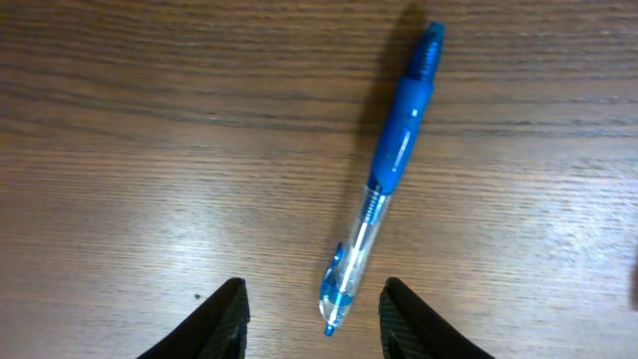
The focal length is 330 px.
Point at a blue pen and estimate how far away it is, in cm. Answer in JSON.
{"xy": [344, 273], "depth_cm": 14.3}
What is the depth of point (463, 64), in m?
0.106
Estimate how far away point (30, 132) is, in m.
0.135
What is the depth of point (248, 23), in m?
0.107
